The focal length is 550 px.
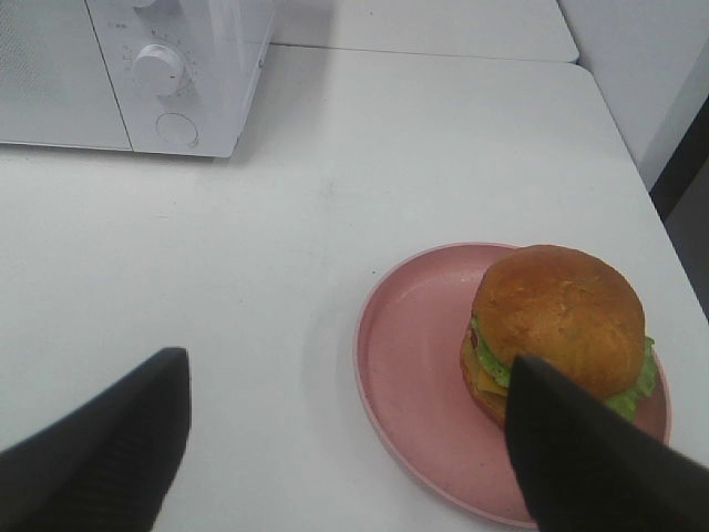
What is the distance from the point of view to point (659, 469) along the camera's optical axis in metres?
0.08

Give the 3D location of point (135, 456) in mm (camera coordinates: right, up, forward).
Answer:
(-35, -34, 89)

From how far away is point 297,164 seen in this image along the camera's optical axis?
1.771 ft

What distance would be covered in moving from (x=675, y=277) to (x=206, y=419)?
1.270ft

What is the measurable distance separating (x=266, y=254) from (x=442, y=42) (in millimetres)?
405

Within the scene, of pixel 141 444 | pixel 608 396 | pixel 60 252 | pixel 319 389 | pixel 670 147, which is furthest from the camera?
pixel 670 147

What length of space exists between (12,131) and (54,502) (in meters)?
0.53

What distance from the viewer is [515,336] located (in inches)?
12.62

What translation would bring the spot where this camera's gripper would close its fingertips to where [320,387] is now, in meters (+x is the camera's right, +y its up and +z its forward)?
(-0.024, -0.067, 0.263)

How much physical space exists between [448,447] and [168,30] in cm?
35.9

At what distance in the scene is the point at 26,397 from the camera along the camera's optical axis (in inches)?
14.59

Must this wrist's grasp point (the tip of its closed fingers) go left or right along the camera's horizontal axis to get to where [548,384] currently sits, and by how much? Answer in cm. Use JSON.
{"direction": "right", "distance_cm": 3.6}

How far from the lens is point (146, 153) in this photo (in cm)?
53.8

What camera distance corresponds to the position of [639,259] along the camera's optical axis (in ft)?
1.57

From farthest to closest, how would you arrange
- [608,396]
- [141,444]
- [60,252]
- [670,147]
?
1. [670,147]
2. [60,252]
3. [608,396]
4. [141,444]

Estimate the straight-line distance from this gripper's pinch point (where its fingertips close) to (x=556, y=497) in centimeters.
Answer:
4.3

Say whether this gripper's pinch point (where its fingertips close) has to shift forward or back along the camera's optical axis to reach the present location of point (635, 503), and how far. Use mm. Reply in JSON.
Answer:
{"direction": "back", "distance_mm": 44}

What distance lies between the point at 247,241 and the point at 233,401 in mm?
146

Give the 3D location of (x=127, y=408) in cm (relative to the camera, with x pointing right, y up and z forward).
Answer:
(-3.5, -2.5, 8.7)

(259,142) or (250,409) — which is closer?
(250,409)

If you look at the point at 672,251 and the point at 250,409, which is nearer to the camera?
the point at 250,409

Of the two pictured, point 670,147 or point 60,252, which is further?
point 670,147

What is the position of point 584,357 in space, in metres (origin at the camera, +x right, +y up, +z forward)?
(0.126, -0.061, 0.305)

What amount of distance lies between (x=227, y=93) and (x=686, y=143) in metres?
0.44

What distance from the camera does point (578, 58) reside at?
71.8cm

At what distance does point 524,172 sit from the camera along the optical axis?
1.799 feet

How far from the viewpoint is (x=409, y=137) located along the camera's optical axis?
57.7 cm
